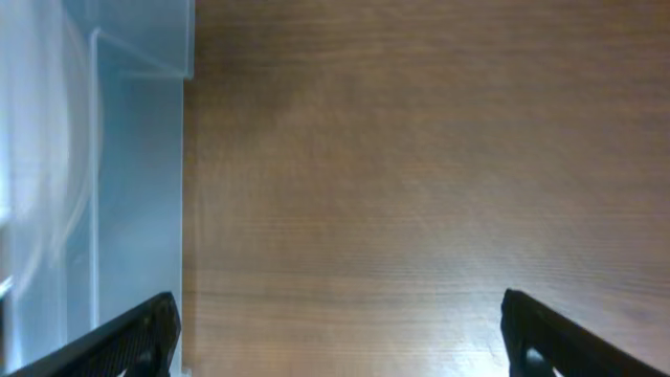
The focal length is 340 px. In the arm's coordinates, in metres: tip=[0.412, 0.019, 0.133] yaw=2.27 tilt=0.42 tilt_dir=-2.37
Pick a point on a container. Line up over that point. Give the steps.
Container: at (96, 58)
Where the gripper would land: (339, 237)
Gap right in the picture ~ -0.167 m
Gap up in the picture ~ 0.122 m
Picture right, in the arm's axes = (cos(yaw), sin(yaw)) = (cos(2.27), sin(2.27)) = (-0.644, 0.765)
Picture up, in the arm's axes = (-sin(yaw), cos(yaw)) = (-0.765, -0.644)
Move = gap right * picture right + gap up * picture up = -0.167 * (-0.644, 0.765) + 0.122 * (-0.765, -0.644) = (0.014, -0.206) m
New position = tip + move = (0.412, 0.019) + (0.014, -0.206) = (0.426, -0.187) m
Length of the move = sqrt(0.014**2 + (-0.206)**2) = 0.206 m
Lined up before moving (within 0.02 m)? 0.206 >= 0.02, so no
